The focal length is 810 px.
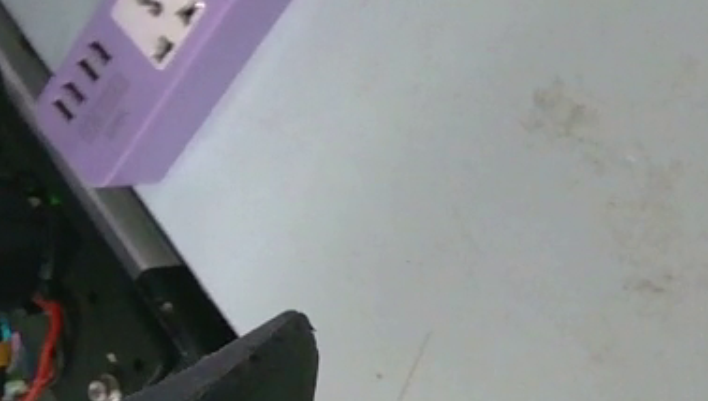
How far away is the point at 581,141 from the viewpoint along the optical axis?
10.37 inches

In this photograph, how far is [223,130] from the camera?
35.7cm

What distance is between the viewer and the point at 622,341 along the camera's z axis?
0.840 feet

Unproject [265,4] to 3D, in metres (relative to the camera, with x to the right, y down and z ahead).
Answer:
(-0.032, -0.075, 0.325)

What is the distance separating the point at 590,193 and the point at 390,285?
0.087 meters

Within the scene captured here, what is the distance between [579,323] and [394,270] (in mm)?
76

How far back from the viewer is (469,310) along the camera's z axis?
290mm

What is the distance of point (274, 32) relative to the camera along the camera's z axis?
0.340 metres

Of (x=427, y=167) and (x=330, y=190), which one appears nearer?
(x=427, y=167)

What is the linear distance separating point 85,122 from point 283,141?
0.081 meters

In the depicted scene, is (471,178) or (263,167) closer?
(471,178)

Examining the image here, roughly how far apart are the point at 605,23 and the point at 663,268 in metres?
0.083

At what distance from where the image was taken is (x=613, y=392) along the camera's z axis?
0.258 meters

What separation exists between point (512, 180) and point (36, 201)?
0.758 ft

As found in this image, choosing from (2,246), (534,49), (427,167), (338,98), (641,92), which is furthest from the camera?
(2,246)

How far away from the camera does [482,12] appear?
28.5cm

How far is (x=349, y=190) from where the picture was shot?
1.048ft

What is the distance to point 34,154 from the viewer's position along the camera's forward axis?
1.348ft

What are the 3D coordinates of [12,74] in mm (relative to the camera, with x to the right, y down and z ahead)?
(-159, -60, 427)

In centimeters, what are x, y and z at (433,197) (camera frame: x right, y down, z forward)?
(3.0, -0.1, 29.8)

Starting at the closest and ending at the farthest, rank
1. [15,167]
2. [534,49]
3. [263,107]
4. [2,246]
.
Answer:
[534,49] < [263,107] < [2,246] < [15,167]

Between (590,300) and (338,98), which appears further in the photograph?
(338,98)

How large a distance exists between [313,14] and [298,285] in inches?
4.24
